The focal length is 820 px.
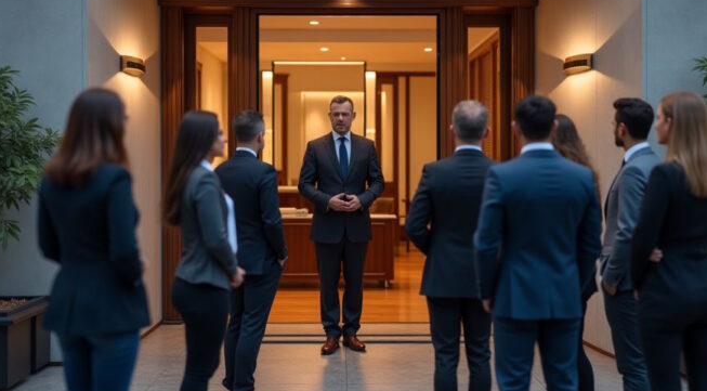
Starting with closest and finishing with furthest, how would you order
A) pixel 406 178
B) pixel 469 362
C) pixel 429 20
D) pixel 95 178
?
pixel 95 178 → pixel 469 362 → pixel 429 20 → pixel 406 178

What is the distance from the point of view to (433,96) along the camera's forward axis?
47.9 ft

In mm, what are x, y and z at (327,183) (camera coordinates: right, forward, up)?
(-184, 5789, 84)

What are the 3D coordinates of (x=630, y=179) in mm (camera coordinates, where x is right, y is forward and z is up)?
(1176, 3469, 69)

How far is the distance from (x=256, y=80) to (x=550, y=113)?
4.31 m

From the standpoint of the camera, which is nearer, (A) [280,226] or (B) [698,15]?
(A) [280,226]

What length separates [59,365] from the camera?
5194mm

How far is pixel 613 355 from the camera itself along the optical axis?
547 centimetres

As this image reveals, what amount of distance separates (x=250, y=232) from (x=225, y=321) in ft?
2.87

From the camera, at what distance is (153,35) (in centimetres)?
664

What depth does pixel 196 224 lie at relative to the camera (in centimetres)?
322

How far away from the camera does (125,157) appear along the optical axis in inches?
107

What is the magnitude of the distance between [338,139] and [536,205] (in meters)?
3.10

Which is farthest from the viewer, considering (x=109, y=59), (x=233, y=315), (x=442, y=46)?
(x=442, y=46)

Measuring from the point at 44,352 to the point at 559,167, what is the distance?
3621mm

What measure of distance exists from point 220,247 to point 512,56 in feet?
14.9

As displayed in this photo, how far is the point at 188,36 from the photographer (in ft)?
23.2

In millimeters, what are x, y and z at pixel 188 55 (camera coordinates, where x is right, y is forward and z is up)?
(-1427, 7080, 1211)

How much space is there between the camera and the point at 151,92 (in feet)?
21.6

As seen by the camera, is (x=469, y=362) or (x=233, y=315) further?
(x=233, y=315)

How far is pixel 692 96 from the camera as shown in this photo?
305cm

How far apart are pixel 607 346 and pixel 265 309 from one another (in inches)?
99.6

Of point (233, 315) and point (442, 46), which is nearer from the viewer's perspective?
point (233, 315)
